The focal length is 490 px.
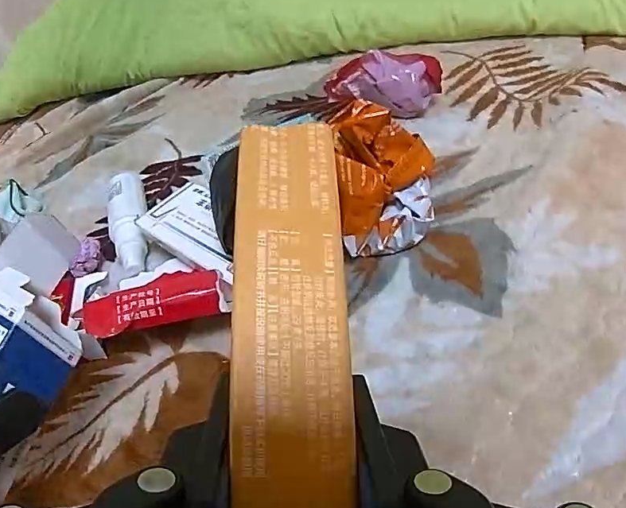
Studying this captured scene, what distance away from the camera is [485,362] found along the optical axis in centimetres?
18.7

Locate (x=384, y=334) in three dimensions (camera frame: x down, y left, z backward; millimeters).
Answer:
(36, -32, -215)

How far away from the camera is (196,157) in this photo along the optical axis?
39.1 centimetres

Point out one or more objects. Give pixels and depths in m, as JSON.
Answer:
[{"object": "leaf-print blanket", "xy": [614, 269], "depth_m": 0.198}, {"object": "orange foil wrapper", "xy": [379, 173], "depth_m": 0.233}, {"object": "long orange box", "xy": [287, 316], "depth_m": 0.100}]

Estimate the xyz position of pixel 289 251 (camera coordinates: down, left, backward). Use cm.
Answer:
(0.0, 0.5, -10.4)

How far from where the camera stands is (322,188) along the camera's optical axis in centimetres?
11.4

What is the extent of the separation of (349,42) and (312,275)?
0.42 m

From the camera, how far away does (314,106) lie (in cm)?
40.5

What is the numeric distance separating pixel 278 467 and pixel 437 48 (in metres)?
0.43

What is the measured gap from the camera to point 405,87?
31.6 cm

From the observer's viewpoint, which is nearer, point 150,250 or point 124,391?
point 124,391

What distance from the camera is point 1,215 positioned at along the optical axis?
15.05 inches

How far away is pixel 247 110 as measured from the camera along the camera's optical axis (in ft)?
1.44

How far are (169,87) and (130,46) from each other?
86 millimetres

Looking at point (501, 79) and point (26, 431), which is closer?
point (26, 431)

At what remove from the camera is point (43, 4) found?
93.0 cm

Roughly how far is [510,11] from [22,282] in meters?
0.45

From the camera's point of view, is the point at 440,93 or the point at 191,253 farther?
the point at 440,93
